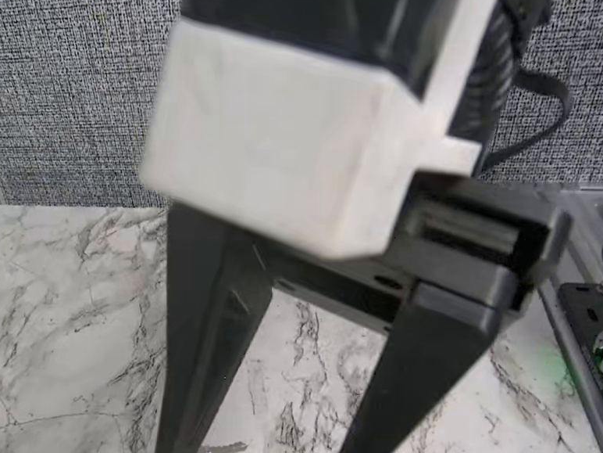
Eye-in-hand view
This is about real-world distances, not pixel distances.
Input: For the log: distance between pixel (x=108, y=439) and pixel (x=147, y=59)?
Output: It comes to 45.8 centimetres.
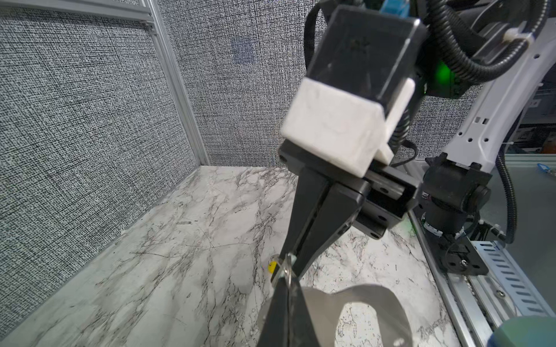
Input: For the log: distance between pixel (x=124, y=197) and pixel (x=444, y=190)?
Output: It comes to 76.6 centimetres.
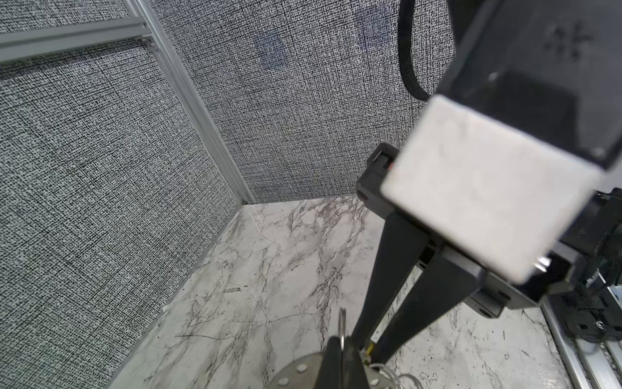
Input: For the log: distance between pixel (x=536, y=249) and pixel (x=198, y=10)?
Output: It comes to 74.4 centimetres.
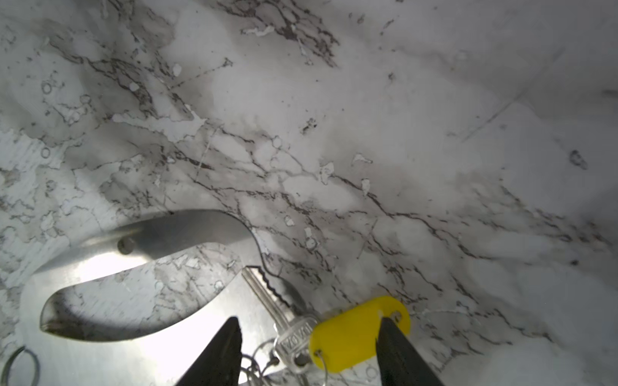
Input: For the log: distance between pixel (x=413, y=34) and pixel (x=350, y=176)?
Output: It comes to 6.5 centimetres.
